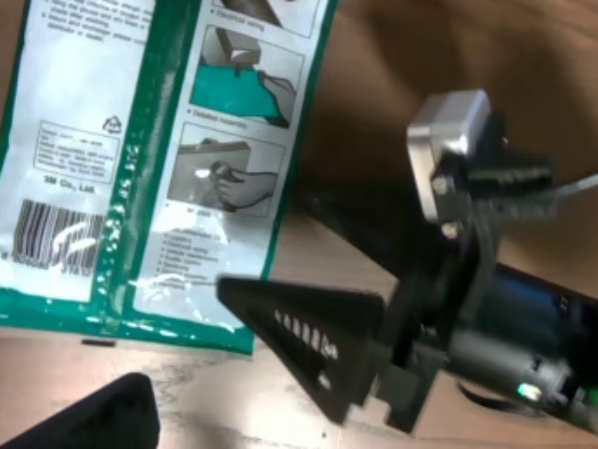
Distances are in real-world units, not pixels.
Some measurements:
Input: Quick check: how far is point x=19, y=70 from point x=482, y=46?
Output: approximately 0.235 m
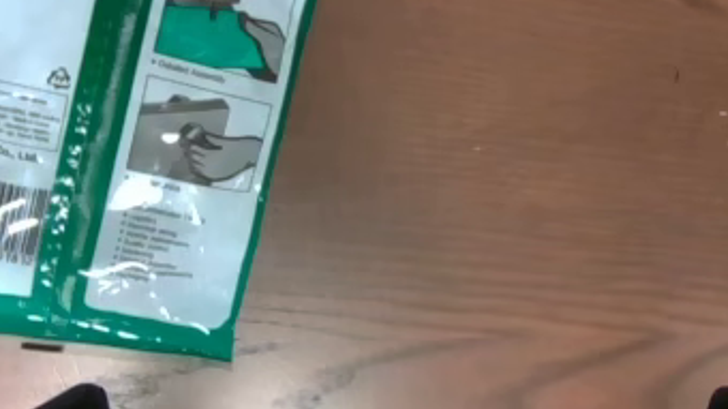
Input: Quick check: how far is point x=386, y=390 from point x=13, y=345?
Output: approximately 0.171 m
